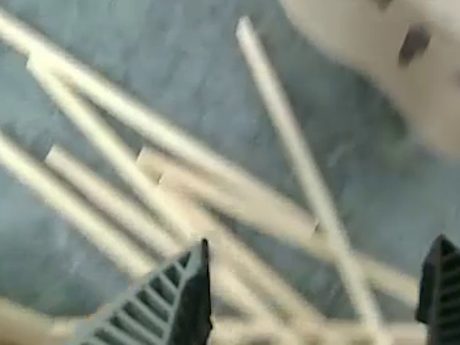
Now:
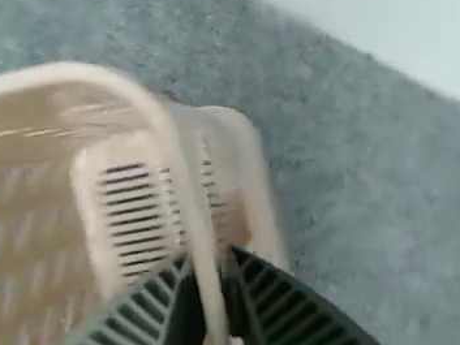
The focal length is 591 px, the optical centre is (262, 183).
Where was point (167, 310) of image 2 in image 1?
on the gripper
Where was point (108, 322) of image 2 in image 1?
on the gripper
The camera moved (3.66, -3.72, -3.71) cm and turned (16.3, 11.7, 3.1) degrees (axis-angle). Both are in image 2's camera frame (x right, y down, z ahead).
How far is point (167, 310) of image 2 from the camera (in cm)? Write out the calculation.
Same point in image 1: it moves with the camera, so can't triangulate
Depth by eye: about 10.8 cm
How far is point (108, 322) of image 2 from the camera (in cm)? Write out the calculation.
Same point in image 1: it moves with the camera, so can't triangulate
Depth by eye: about 10.4 cm
